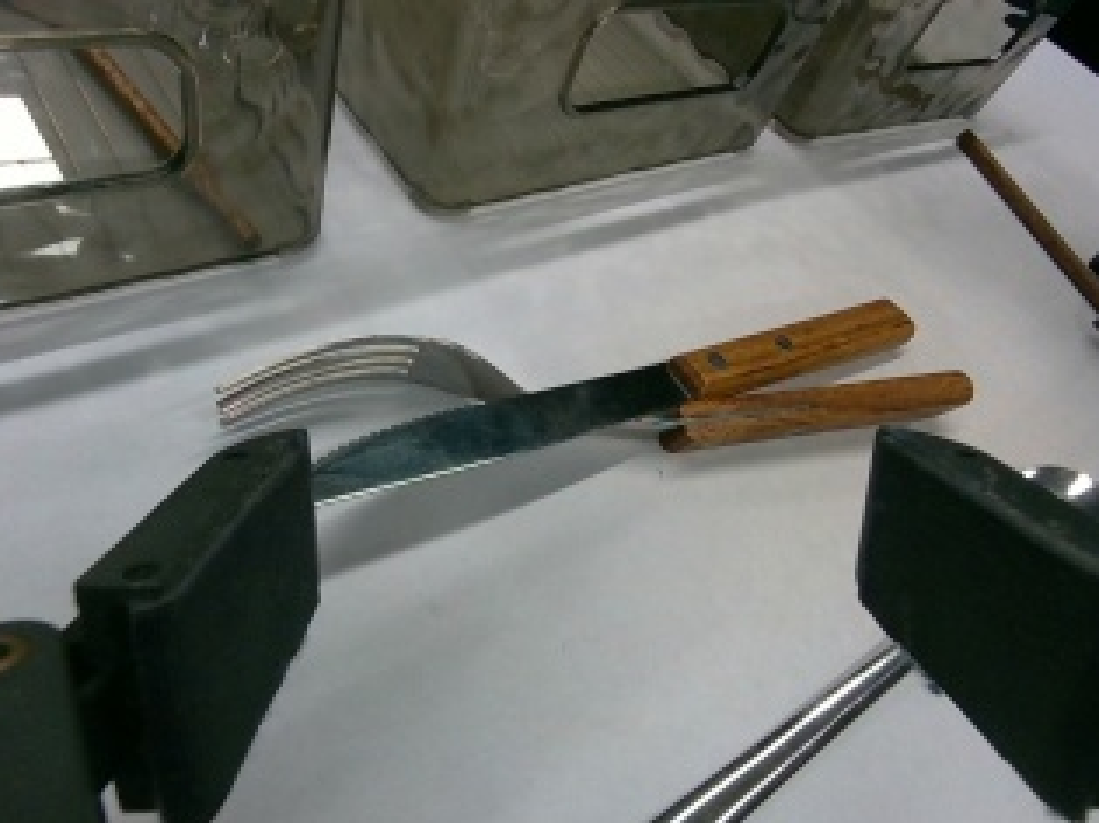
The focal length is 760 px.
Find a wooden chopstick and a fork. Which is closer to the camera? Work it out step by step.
Wooden chopstick: pixel (1076, 270), depth ≈ 30.6 cm
Fork: pixel (423, 360), depth ≈ 17.6 cm
Compare the depths: 17.6 < 30.6
Answer: fork
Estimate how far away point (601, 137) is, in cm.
23.0
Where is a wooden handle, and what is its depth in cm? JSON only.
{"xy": [744, 364], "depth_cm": 19.8}
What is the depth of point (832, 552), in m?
0.188
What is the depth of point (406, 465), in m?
0.149
